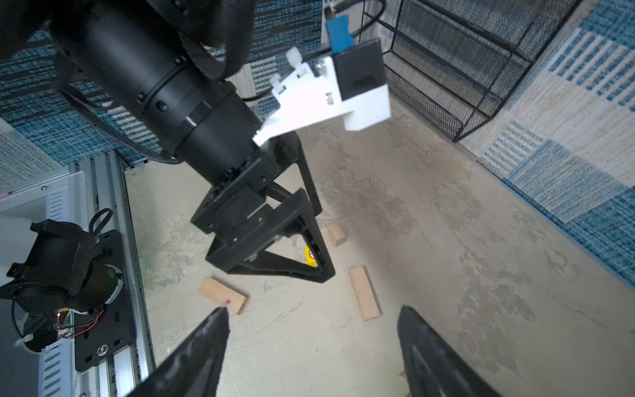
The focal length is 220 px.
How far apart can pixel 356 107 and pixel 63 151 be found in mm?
658

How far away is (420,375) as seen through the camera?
8.0 cm

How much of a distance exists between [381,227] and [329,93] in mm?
337

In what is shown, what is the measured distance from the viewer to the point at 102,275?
13.06 inches

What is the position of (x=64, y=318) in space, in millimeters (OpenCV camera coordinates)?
(-371, 172, 333)

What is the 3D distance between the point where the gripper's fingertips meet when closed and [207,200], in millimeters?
94

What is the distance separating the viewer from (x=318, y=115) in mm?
144

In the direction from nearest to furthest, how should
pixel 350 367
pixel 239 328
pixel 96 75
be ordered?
pixel 96 75, pixel 350 367, pixel 239 328

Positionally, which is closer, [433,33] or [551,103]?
[551,103]

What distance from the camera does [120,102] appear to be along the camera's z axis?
120 mm

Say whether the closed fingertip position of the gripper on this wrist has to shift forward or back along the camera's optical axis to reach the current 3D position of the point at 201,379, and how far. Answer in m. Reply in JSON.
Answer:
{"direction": "back", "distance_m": 0.017}

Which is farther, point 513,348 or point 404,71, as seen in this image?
point 404,71

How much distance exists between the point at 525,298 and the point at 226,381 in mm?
480

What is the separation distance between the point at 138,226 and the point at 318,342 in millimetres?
384

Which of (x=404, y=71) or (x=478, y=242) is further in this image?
(x=404, y=71)

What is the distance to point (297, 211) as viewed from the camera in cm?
12.0

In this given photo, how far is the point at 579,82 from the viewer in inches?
14.53

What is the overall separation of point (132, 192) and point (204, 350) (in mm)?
523

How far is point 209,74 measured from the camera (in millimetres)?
126

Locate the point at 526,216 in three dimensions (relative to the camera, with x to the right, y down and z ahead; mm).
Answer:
(429, 41, 452)

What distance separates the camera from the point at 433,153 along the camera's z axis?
54.1 centimetres

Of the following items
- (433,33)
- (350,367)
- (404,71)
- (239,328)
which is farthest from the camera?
(404,71)

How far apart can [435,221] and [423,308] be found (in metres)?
0.161

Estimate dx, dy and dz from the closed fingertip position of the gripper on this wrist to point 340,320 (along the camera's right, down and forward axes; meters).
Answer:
(0.043, 0.132, 0.255)

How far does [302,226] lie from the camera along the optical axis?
132 millimetres

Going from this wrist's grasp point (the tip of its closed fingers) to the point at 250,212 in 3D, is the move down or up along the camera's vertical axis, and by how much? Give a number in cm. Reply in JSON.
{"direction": "up", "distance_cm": 4.1}

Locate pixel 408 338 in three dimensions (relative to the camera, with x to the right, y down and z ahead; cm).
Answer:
(3.6, 5.1, 8.6)
